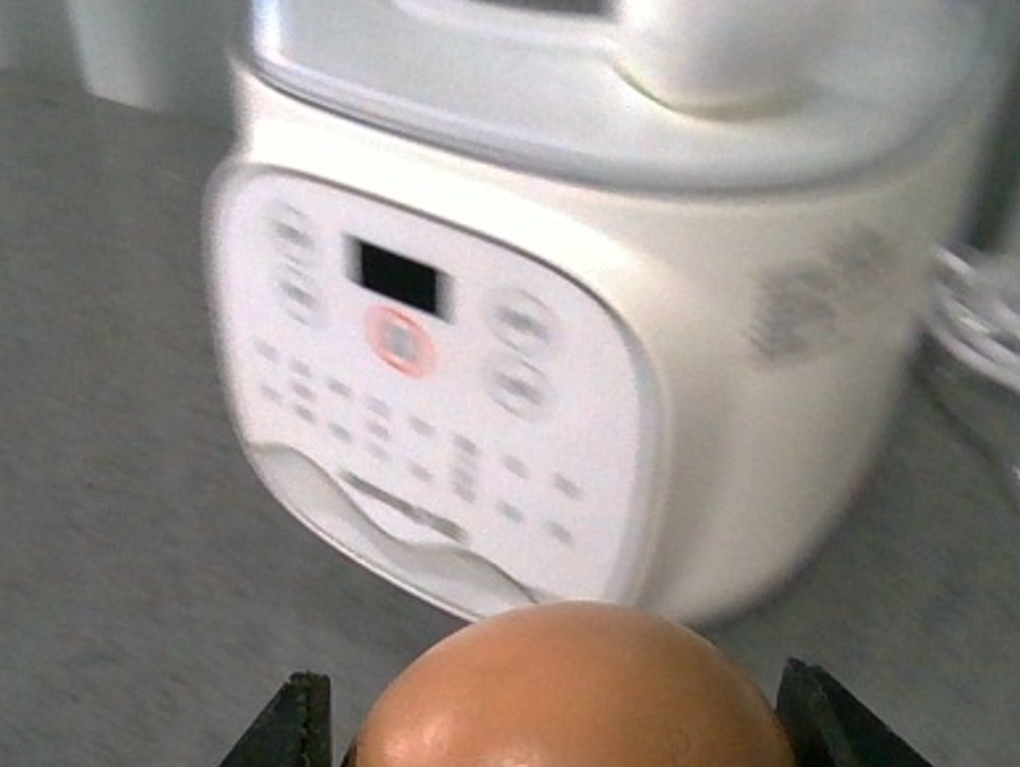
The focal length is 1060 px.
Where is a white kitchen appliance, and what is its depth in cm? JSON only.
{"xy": [593, 178], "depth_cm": 24.5}
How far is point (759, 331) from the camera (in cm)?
23.5
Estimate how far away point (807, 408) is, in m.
0.257
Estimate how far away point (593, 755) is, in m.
0.081
